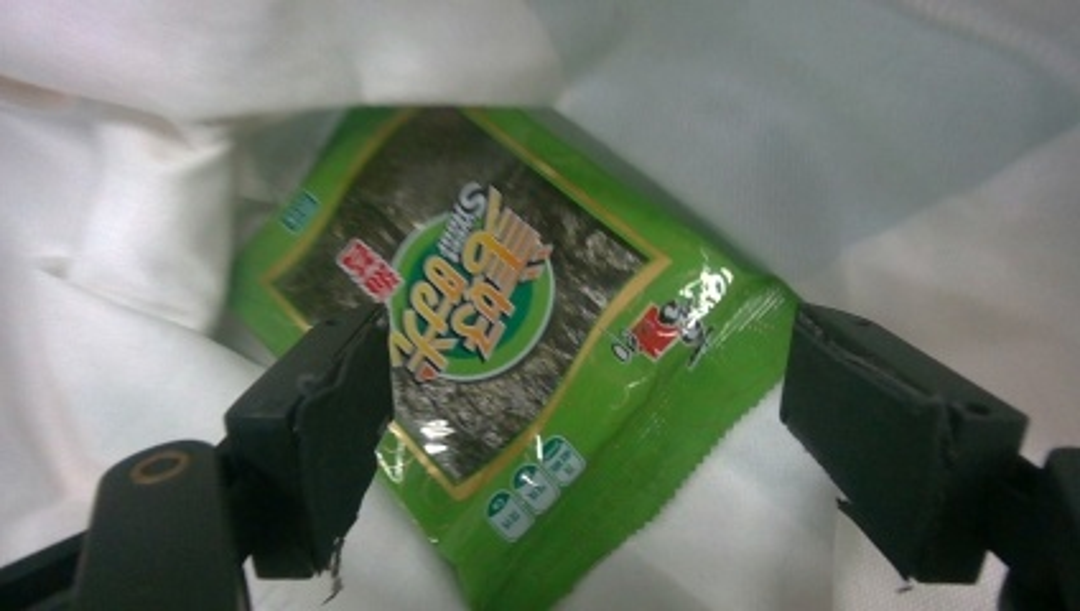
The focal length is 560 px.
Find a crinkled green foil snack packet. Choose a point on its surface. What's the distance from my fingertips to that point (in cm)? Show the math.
Where the fingertips would meet: pixel (582, 337), depth ≈ 11.2 cm
Crinkled green foil snack packet: pixel (587, 350), depth ≈ 14.9 cm
Ahead = object depth − fingertip depth = 14.9 − 11.2 = 3.7 cm
Right of the fingertips ≈ 0.4 cm
Down from the fingertips ≈ 0.6 cm
Straight-line distance = √(ahead² + right² + down²) = √(3.7² + 0.4² + 0.6²) = 3.8 cm
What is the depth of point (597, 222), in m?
0.154
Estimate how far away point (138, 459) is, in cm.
6.3
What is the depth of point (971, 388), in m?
0.066
